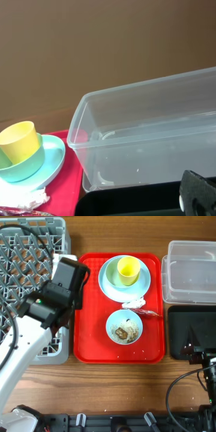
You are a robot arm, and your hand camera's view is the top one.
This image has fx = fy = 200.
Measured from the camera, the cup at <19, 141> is 13.7 inches away.
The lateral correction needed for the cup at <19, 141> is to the left.
